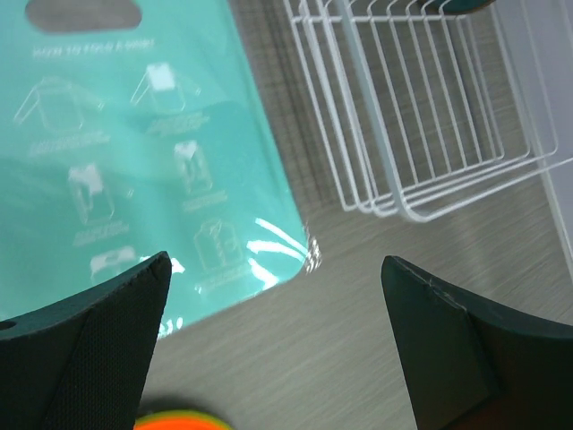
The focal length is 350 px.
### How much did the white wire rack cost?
Can't tell from the photo.

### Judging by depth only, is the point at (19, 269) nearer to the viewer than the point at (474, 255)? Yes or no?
Yes.

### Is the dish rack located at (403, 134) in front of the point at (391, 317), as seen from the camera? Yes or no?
No.

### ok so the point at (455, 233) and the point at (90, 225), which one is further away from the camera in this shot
The point at (455, 233).

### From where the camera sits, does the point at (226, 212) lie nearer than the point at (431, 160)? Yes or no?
Yes.

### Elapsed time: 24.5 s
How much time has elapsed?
24.5 s

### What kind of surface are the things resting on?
They are on a flat, greyish-brown surface.

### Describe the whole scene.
A teal sheet with a cut-out handle hole and pale printed drawings lies on a greyish-brown surface, next to a white wire rack. Two dark gripper fingers reach in from the bottom corners. Part of a round orange object with a yellow-green rim shows at the bottom edge.

